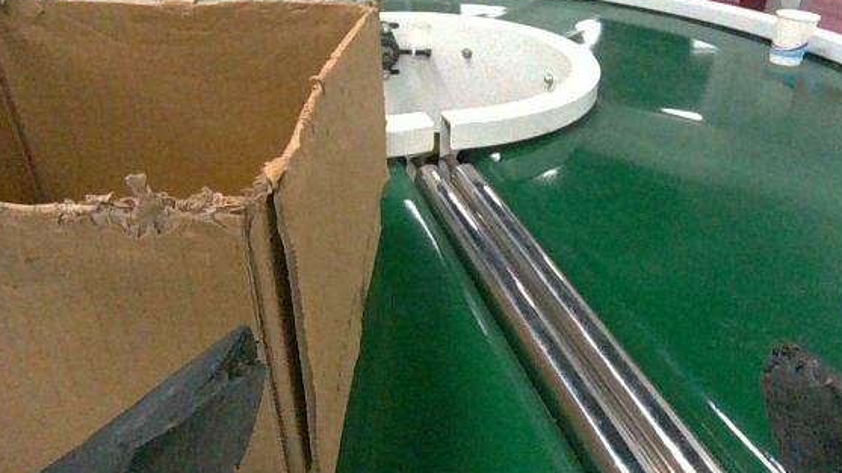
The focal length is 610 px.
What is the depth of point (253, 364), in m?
0.097
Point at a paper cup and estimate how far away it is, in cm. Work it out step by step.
Location: (789, 34)
Opposite edges: (789, 65), (798, 11)
Apparent size = √((798 − 789)² + (65 − 11)²) = 55 px
True size ≈ 9.7 cm
Distance from the camera = focal length × true size ÷ apparent size = 610 × 9.7 ÷ 55 = 107.6 cm
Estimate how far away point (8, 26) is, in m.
0.463
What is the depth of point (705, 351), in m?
0.437
